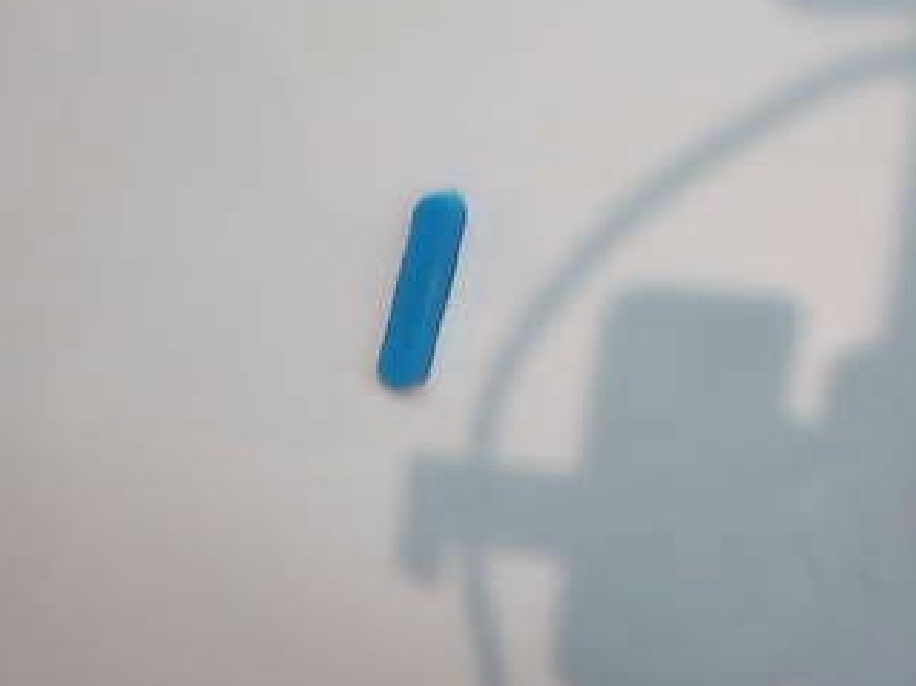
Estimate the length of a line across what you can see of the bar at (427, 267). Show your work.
Actual span ≈ 3.2 cm
Edges: (400, 387), (444, 194)
Span in the image = √((444 − 400)² + (387 − 194)²) = 198 px
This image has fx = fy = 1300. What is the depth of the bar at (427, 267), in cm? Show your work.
Distance = focal length × actual span / span in the image = 1300 × 3.2 / 198 = 21.0 cm
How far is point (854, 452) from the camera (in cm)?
18.9
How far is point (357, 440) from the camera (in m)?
0.216
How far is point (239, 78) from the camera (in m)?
0.222
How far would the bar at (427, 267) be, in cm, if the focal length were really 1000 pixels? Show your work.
Distance = focal length × actual span / span in the image = 1000 × 3.2 / 198 = 16.2 cm
